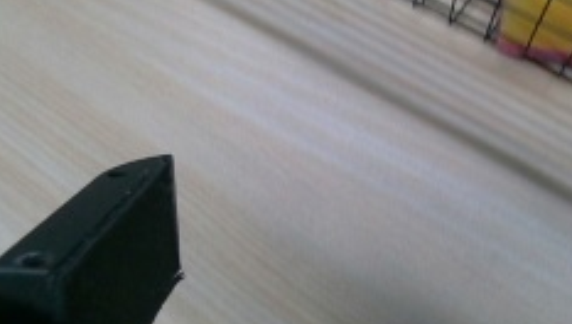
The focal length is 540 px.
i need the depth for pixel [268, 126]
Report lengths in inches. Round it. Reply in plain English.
From where the picture was taken, pixel [268, 126] is about 7 inches away.
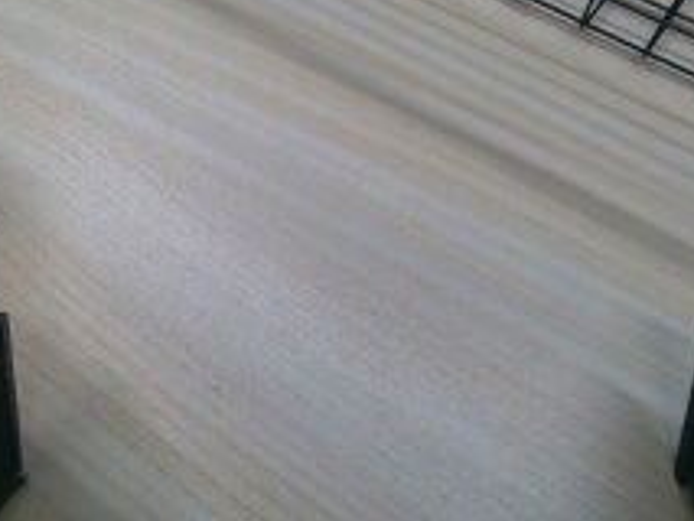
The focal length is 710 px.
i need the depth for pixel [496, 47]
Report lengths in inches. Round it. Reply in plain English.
From where the picture was taken, pixel [496, 47] is about 5 inches away.
